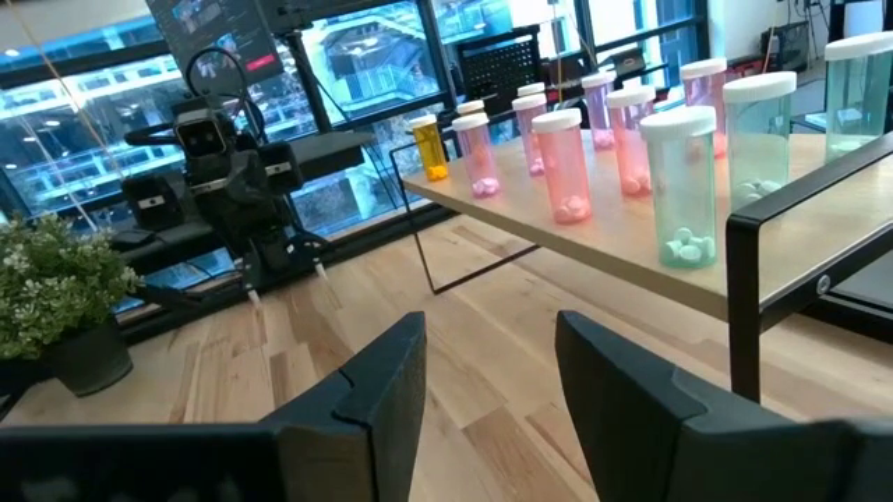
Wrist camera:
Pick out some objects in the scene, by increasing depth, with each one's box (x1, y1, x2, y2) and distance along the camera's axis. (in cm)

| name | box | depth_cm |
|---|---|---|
| pink pill bottle | [533, 109, 592, 225] | 24.2 |
| pink pill bottle | [607, 86, 656, 198] | 25.5 |
| pink pill bottle | [680, 57, 727, 159] | 28.2 |
| pink pill bottle | [452, 113, 501, 198] | 33.3 |
| pink pill bottle | [512, 93, 547, 177] | 35.0 |
| pink pill bottle | [582, 73, 617, 151] | 37.4 |
| yellow pill bottle | [409, 114, 449, 181] | 42.9 |
| potted plant | [0, 215, 138, 396] | 46.3 |
| black office chair | [456, 25, 543, 117] | 212.1 |

